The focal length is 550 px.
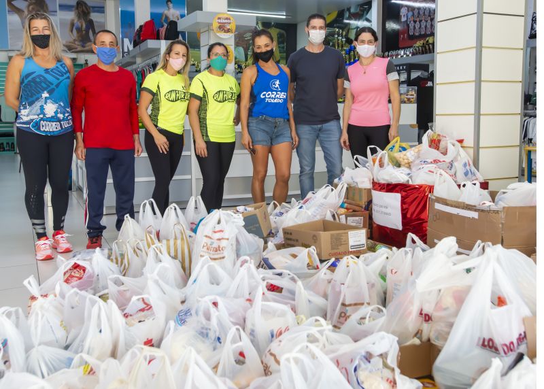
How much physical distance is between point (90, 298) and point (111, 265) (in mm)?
702

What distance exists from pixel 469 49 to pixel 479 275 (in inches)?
90.8

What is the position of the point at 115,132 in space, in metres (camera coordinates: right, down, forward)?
(-1.07, -0.42, 3.73)

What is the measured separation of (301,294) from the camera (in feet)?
5.94

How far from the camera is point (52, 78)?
11.6 feet

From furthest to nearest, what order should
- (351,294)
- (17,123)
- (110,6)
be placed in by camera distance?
(110,6)
(17,123)
(351,294)

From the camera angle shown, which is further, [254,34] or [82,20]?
[82,20]

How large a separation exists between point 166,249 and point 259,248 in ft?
1.40

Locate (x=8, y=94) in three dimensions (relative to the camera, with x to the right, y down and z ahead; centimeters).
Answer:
(-171, -65, 354)

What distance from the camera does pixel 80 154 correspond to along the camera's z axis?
3789 mm

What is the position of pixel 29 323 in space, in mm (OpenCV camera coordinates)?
(-736, 391, 1656)

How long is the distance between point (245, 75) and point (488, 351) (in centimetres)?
295

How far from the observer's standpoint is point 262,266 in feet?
7.79

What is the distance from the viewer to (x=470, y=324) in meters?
1.41

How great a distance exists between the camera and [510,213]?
7.70 ft

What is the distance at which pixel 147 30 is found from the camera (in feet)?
26.6

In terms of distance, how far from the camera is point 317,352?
1.22 meters

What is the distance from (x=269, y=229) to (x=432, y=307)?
5.19 feet

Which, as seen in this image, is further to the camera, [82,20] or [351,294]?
[82,20]

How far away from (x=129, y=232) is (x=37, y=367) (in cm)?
144

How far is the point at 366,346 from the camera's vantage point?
4.33 ft

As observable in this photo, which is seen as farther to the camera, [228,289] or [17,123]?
[17,123]

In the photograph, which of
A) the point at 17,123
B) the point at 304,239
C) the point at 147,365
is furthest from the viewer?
the point at 17,123
